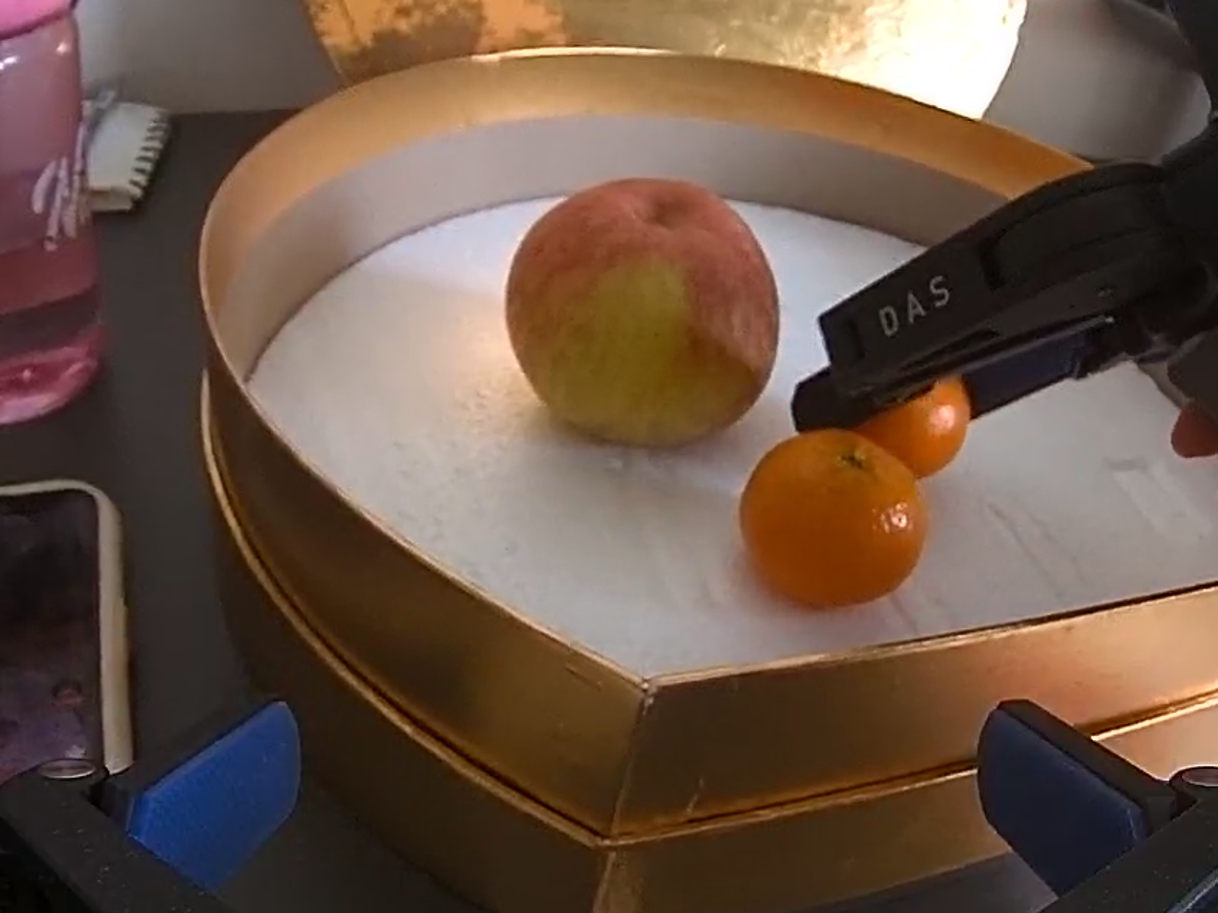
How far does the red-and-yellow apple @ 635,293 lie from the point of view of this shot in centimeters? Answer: approx. 27.8 cm
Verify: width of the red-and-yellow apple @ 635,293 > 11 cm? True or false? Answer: false
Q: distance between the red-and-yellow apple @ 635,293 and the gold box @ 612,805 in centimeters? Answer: approx. 14.5 cm
